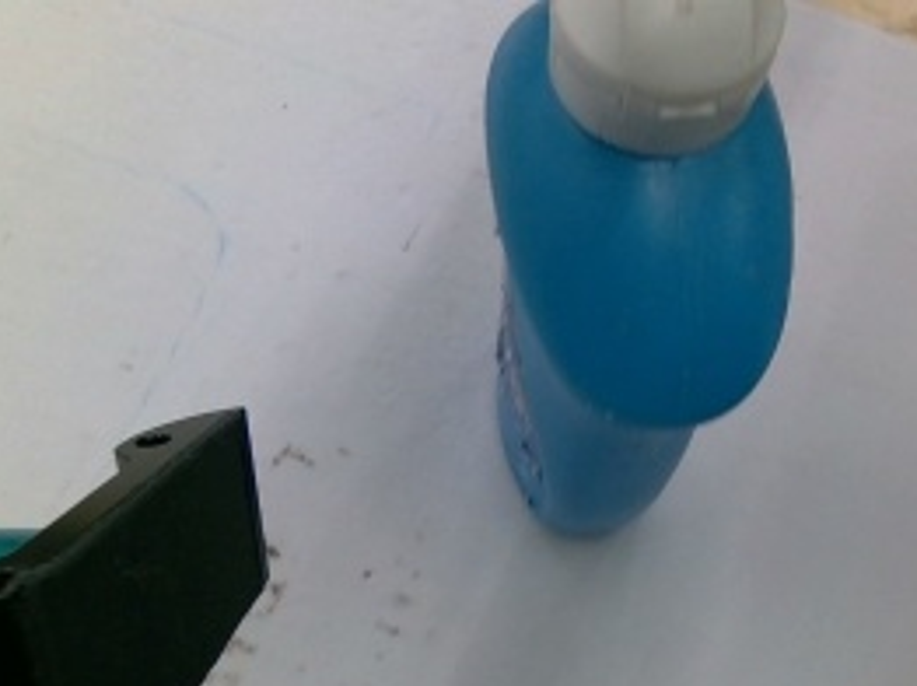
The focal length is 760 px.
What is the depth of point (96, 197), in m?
0.299
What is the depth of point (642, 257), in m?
0.113
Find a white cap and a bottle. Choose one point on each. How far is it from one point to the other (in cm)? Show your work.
White cap: pixel (659, 61), depth ≈ 9.7 cm
Bottle: pixel (638, 159), depth ≈ 11.0 cm
Gap in the image plane ≈ 0.9 cm
Depth gap = 11.0 - 9.7 = 1.3 cm
Total distance = √(gap in the image plane² + depth gap²) = √(0.9² + 1.3²) = 1.6 cm
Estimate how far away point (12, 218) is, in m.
0.295
